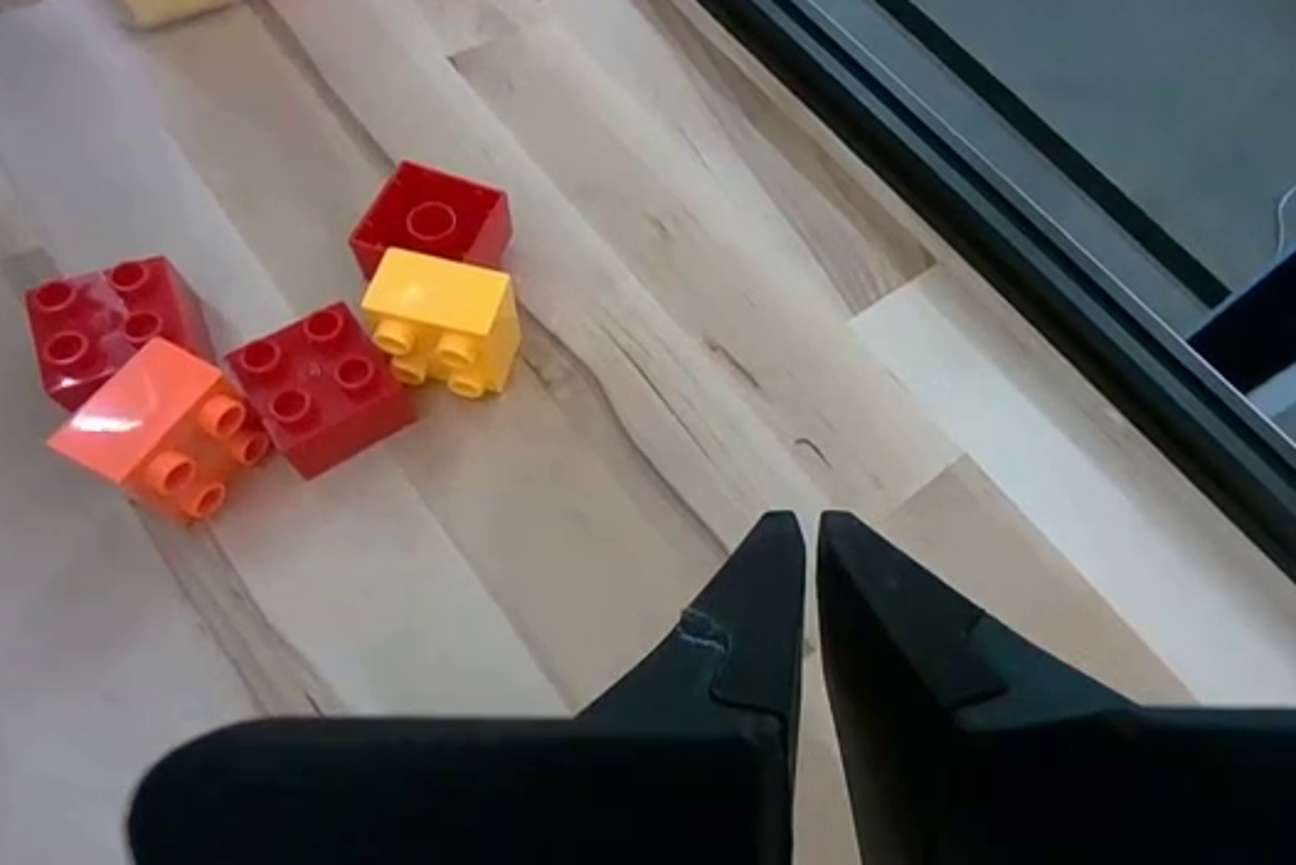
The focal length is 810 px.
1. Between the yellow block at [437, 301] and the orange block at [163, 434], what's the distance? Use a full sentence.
The estimated distance from the orange block at [163, 434] to the yellow block at [437, 301] is 0.065 m.
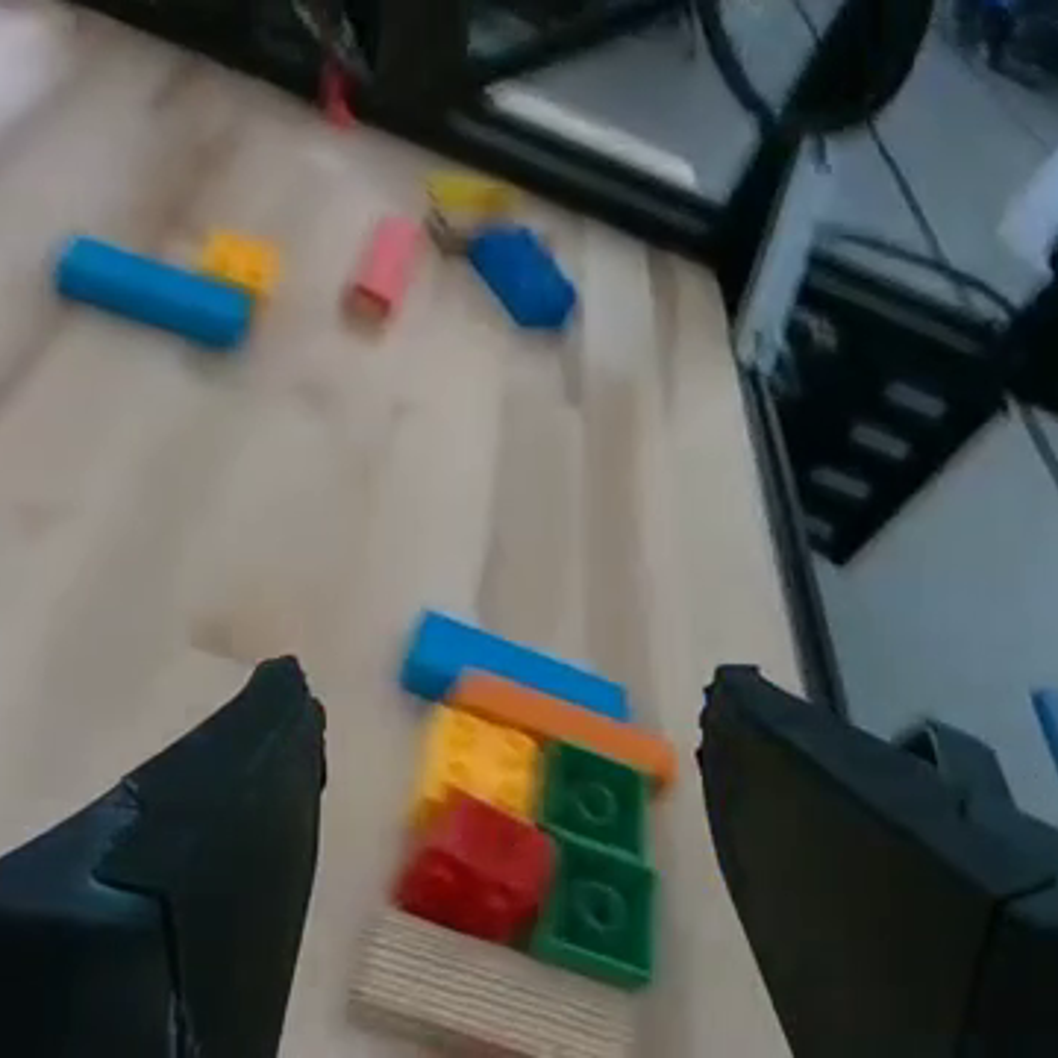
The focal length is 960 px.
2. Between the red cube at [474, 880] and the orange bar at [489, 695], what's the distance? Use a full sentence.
The estimated distance from the orange bar at [489, 695] to the red cube at [474, 880] is 0.064 m.
